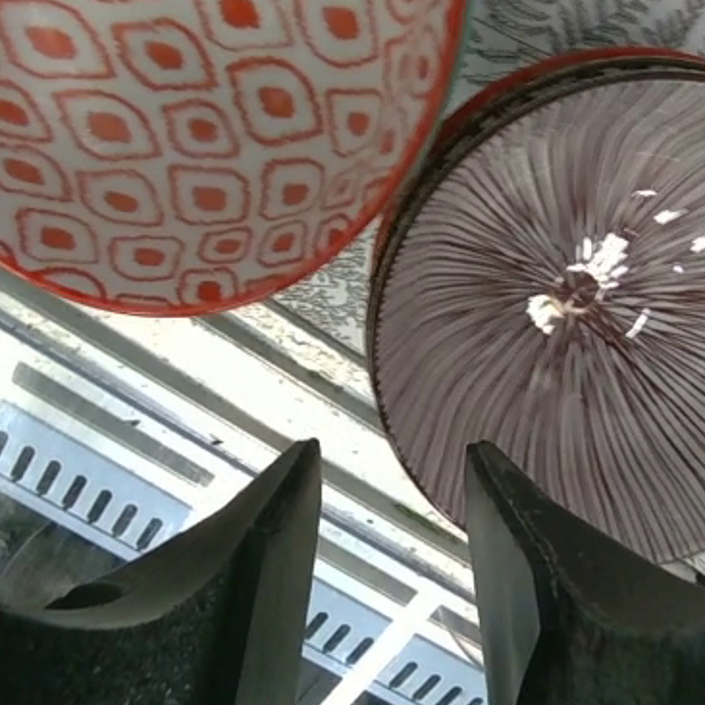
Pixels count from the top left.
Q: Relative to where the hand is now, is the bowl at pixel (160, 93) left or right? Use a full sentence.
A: To reach the bowl at pixel (160, 93), the hand has to go left.
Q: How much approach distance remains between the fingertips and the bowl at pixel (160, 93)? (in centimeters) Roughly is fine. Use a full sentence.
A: The axial distance from the jaws to the bowl at pixel (160, 93) is 8 cm.
